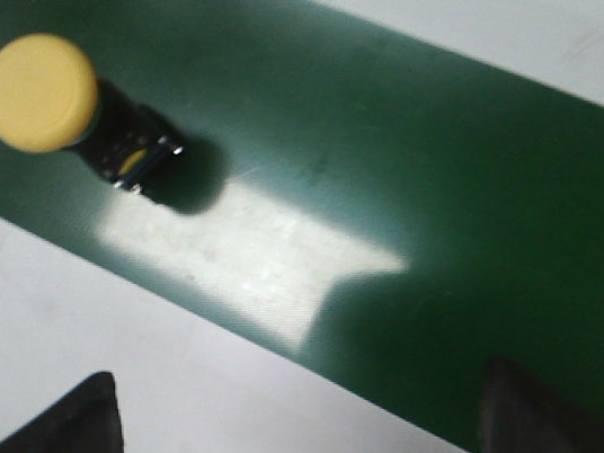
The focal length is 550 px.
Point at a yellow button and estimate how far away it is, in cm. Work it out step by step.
Position in the image: (40, 92)
Endpoints: (40, 34), (40, 151)
Span in pixels = 151 - 34 = 117 px
Real span: about 3.5 cm
Depth = focal length * real span / span in pixels = 550 * 3.5 / 117 = 16.5 cm
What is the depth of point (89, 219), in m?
0.24
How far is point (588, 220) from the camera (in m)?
0.21
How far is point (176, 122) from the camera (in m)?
0.24
